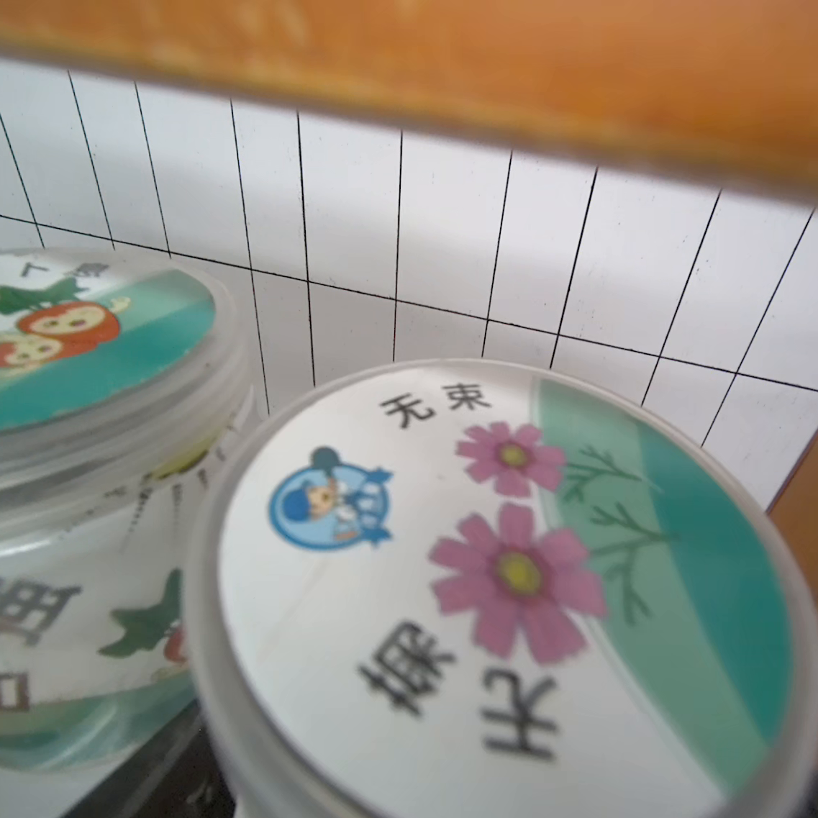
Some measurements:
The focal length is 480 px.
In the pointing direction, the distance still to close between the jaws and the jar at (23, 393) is 0.8 centimeters.
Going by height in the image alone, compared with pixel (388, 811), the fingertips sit higher.
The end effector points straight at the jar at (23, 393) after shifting 7.1 centimeters to the left and 5.9 centimeters up.
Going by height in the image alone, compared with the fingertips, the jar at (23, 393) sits higher.
